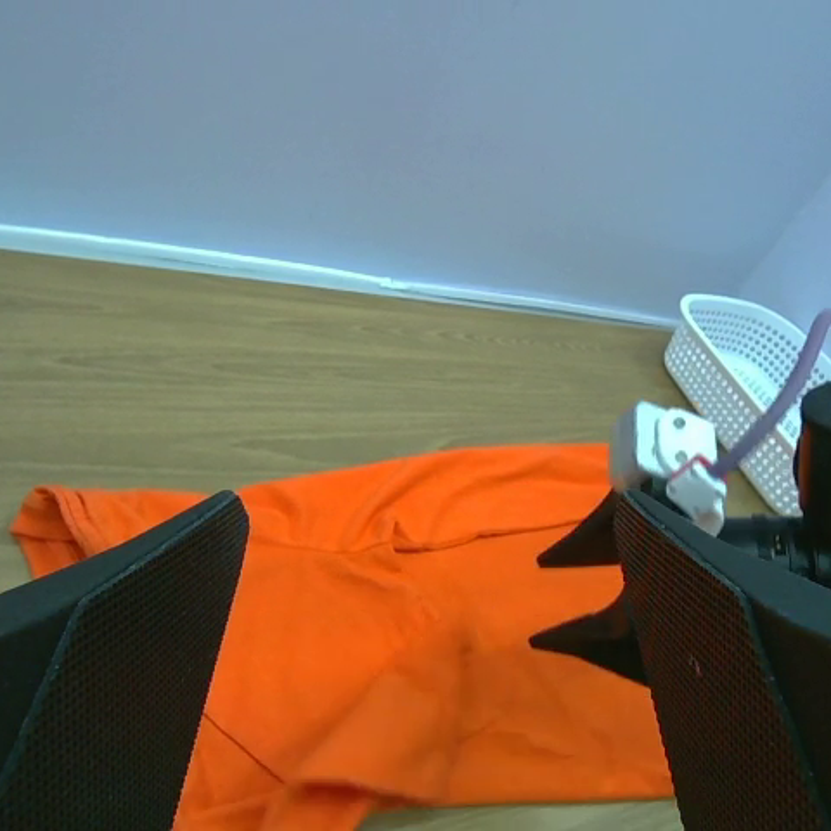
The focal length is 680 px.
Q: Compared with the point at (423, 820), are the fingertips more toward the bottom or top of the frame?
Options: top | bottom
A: top
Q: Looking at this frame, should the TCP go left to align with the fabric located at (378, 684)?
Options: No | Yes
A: Yes
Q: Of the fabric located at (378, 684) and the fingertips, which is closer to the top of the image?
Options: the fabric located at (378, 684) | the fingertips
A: the fingertips
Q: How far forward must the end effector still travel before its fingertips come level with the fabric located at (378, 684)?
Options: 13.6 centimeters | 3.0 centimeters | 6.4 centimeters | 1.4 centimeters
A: 6.4 centimeters
